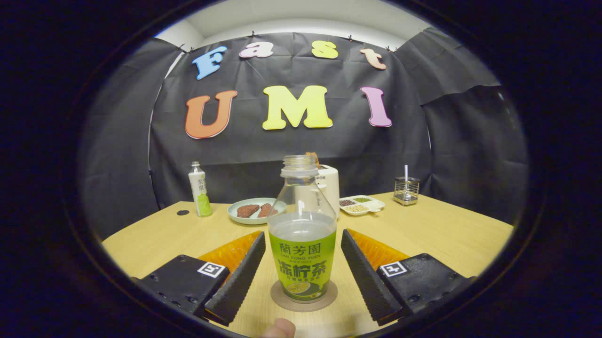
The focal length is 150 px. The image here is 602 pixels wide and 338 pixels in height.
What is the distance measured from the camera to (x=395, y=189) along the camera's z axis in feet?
1.739

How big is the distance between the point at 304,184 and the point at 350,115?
2.371 feet

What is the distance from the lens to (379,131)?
74.4 centimetres

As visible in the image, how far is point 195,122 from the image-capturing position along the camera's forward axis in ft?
1.951

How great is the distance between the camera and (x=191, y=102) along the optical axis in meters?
0.575

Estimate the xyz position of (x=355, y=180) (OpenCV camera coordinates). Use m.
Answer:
(0.256, 0.052, 0.739)

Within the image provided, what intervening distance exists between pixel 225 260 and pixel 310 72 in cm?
94.3

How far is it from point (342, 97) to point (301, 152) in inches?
16.58

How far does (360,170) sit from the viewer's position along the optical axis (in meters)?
0.740

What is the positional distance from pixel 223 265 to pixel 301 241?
0.067 meters

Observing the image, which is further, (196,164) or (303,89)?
(303,89)

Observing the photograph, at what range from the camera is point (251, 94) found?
0.645 metres

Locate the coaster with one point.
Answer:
[304,305]

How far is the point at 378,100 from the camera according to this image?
73.3cm

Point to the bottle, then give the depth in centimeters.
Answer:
[303,234], 11.3 centimeters

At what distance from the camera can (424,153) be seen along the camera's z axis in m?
0.782

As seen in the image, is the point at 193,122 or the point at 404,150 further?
the point at 404,150

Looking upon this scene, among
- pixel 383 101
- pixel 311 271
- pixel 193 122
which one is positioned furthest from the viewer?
pixel 383 101

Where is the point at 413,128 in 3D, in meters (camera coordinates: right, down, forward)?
(0.707, -0.329, 0.766)
